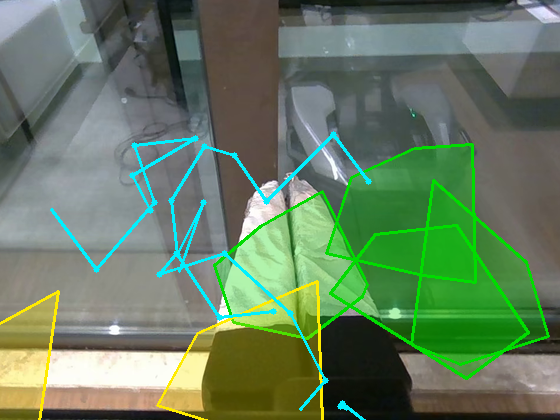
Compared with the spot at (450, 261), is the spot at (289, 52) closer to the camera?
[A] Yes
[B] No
A
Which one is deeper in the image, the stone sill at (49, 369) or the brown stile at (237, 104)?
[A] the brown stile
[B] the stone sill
B
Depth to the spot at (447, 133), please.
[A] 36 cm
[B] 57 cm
B
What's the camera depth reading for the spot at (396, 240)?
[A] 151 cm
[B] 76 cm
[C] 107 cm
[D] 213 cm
B
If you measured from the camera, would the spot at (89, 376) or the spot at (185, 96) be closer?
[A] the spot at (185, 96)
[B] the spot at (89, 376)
A
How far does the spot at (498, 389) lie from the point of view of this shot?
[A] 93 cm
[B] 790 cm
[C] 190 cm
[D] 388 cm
A
